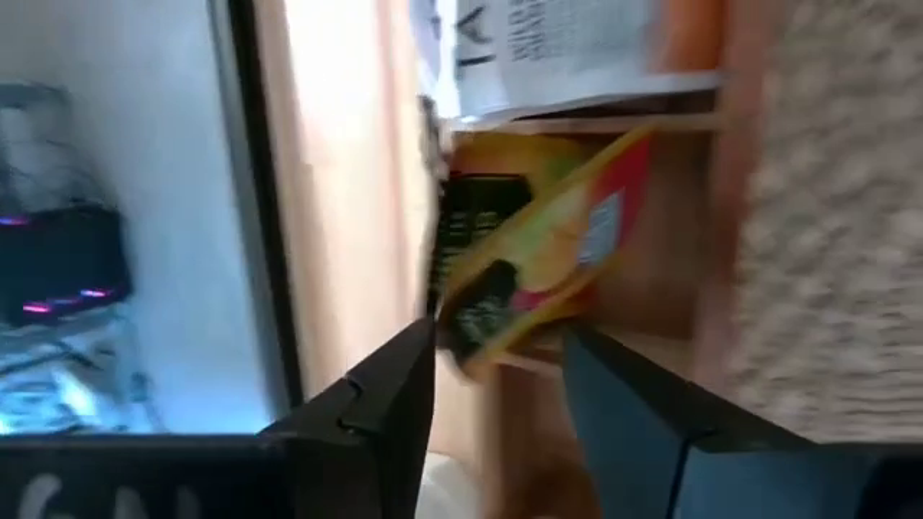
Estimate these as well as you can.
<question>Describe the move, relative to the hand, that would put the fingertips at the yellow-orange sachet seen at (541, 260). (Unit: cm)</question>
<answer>right: 1.0 cm, up: 1.4 cm, forward: 2.0 cm</answer>
